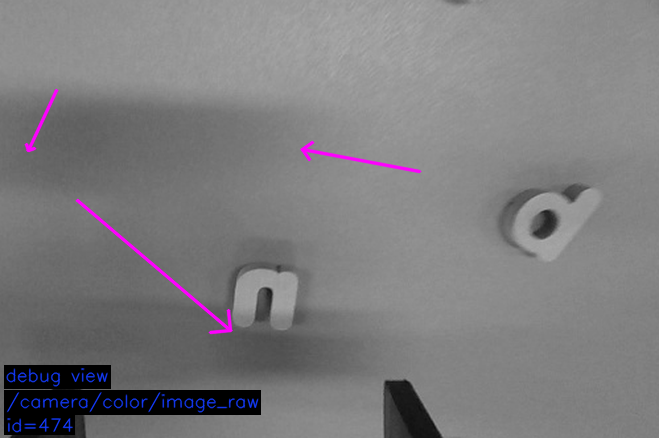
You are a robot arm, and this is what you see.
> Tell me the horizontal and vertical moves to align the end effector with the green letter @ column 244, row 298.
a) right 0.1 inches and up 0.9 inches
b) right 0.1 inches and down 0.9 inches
a
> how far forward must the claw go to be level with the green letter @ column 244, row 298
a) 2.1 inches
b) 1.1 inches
b
